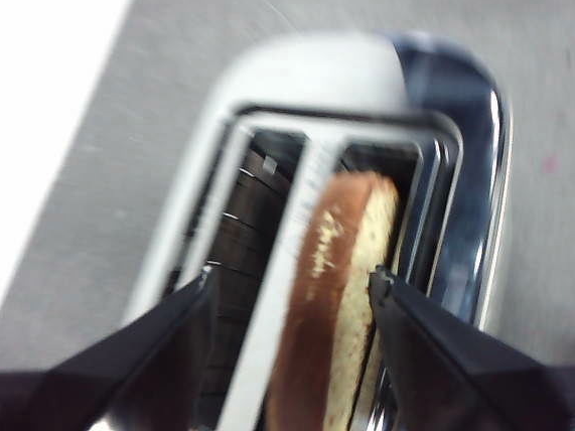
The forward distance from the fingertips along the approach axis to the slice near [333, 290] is 1.7 centimetres.
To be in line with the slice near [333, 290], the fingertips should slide 1.3 centimetres right.
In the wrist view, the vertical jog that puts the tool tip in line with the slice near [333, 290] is 1.4 centimetres down.
